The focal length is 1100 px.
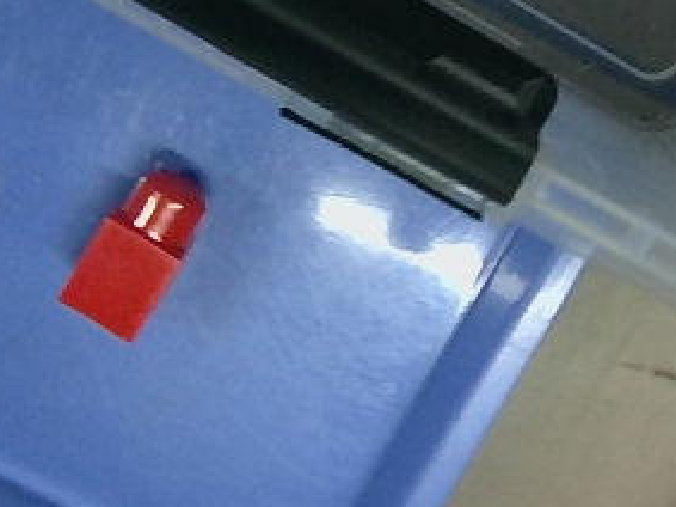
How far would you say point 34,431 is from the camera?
462 mm

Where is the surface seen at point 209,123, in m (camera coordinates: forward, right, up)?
(0.424, -0.049, 0.050)

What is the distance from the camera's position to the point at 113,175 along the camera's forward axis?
1.416 feet

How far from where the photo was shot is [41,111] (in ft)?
1.40

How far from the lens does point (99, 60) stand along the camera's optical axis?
16.50 inches

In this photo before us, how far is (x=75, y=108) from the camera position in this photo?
0.42 metres

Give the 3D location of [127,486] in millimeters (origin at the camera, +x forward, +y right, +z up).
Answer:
(467, -84, -93)

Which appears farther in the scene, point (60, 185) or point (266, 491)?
point (266, 491)

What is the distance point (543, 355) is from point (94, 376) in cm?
17.8

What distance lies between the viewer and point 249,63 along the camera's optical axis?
244mm

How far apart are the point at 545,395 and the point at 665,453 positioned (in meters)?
0.06

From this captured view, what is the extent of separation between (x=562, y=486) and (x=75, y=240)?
0.718 ft

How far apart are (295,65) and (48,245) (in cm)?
22.5

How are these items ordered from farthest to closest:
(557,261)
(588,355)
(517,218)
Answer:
(588,355) > (557,261) > (517,218)

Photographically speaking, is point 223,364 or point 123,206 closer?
point 123,206

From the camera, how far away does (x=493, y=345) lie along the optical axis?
1.395ft

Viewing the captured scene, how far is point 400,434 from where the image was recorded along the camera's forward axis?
455 millimetres

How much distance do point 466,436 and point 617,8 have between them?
172mm

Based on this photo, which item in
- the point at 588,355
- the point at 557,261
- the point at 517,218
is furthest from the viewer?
the point at 588,355

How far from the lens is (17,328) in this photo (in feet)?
1.48

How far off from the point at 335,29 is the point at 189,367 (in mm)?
237

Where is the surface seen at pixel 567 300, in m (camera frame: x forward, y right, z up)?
(0.436, 0.091, -0.019)

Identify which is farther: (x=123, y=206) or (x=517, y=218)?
(x=123, y=206)
